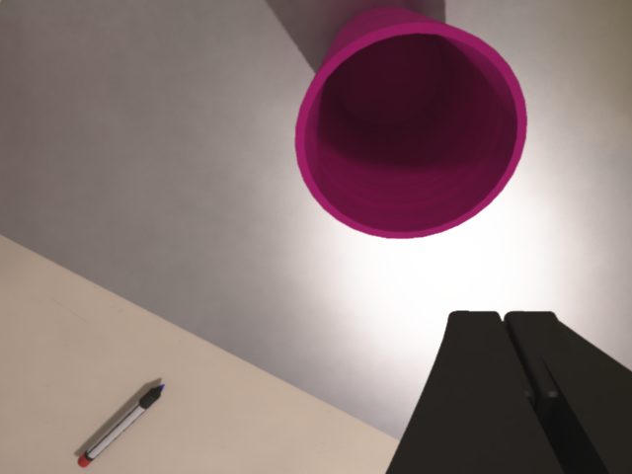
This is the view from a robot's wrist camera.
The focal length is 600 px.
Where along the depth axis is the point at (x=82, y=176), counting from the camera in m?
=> 0.280
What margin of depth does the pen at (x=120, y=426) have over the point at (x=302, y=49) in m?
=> 0.113
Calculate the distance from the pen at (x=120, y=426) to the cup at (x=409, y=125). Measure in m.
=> 0.249
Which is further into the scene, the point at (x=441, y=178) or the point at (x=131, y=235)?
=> point at (x=131, y=235)
